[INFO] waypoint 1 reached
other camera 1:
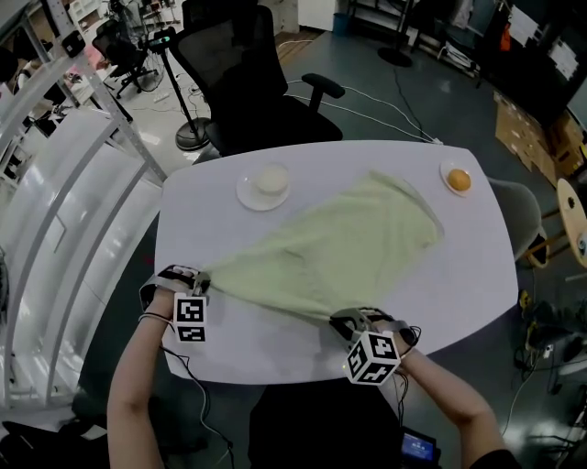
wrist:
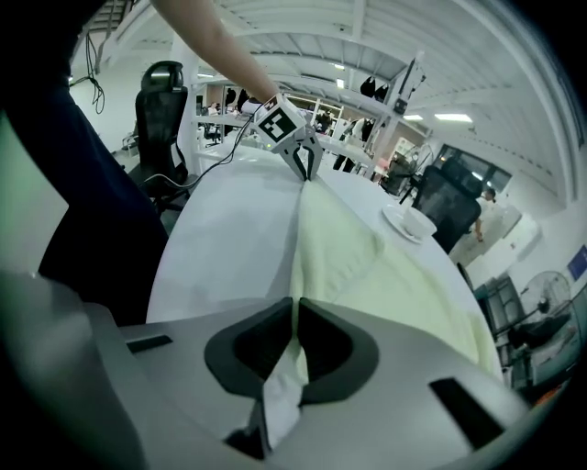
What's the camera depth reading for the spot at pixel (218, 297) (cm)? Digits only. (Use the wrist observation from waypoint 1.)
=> 13.1
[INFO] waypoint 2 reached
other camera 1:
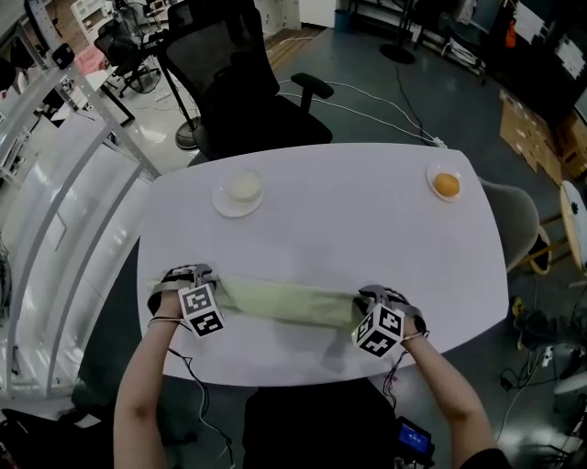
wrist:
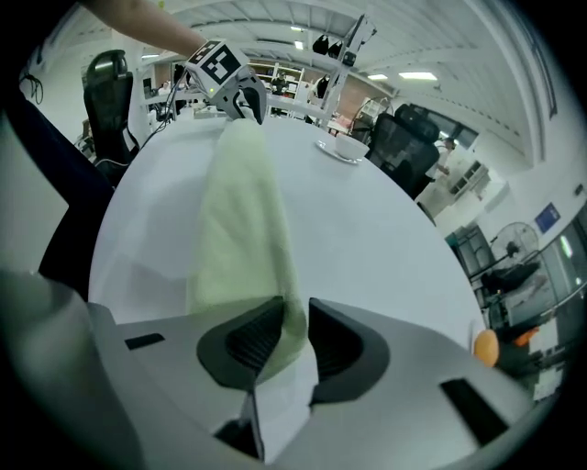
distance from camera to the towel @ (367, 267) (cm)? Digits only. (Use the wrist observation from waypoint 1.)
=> 17.7
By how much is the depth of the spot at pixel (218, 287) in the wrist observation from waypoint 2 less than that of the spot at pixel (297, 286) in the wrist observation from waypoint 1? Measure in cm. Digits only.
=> 3.8
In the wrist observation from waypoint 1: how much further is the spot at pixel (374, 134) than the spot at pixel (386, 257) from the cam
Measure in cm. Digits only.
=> 93.6
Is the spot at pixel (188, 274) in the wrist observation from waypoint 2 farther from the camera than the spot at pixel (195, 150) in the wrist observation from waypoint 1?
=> nope
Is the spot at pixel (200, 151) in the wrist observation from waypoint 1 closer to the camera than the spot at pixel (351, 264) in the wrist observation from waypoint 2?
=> nope
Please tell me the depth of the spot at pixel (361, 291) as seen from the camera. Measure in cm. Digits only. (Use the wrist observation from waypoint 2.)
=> 14.1
